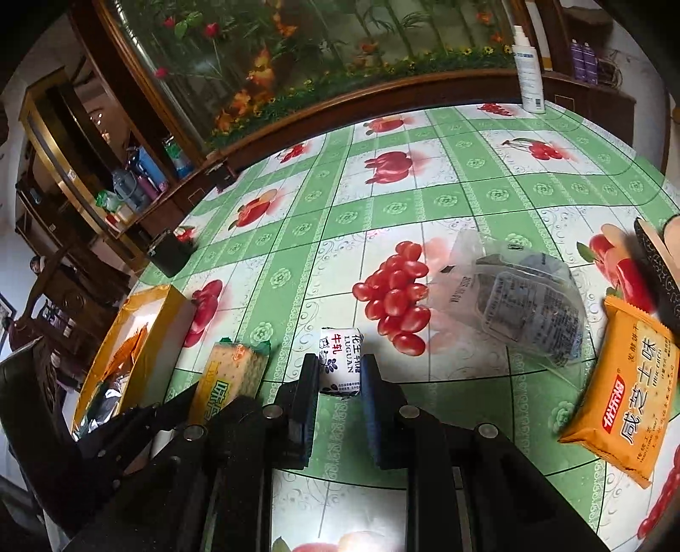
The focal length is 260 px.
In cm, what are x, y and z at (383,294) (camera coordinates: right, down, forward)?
(3.3, 0.1, 18.0)

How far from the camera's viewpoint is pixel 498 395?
4.33 inches

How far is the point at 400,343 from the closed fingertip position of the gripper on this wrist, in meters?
0.044

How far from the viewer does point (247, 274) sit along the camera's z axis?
10.41 inches

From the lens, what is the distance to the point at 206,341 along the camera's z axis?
0.744 feet

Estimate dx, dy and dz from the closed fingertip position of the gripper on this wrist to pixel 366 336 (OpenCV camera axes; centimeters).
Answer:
(1.9, -0.9, 3.5)

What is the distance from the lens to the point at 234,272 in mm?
279

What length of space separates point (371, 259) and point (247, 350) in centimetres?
11.6

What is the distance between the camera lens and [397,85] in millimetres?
806

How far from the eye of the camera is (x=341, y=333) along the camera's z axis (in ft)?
0.435

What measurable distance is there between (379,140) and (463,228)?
263 mm

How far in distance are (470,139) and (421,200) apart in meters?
0.164

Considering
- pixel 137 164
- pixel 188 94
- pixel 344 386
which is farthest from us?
pixel 137 164

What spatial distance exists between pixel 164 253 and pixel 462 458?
41.9cm

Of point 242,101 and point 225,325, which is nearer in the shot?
point 225,325

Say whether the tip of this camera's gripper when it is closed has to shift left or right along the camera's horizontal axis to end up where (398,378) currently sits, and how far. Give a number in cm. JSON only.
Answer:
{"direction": "right", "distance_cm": 3.4}

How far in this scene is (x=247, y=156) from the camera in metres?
1.156

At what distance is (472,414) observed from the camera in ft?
0.362

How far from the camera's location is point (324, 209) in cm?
28.3

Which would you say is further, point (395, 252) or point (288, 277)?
point (288, 277)

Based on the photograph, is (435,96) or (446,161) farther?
(435,96)

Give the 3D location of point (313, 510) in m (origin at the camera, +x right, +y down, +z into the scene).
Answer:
(-0.012, 0.120, 0.107)

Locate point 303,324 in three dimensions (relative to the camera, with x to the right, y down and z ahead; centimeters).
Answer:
(-2.4, 2.3, 19.2)

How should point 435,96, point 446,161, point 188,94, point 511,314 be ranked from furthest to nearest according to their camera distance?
point 188,94, point 435,96, point 446,161, point 511,314

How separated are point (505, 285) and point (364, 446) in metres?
0.110

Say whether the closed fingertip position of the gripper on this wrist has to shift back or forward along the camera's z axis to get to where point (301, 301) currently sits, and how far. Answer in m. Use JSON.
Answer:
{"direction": "forward", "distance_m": 0.078}

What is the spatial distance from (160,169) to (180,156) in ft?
0.577
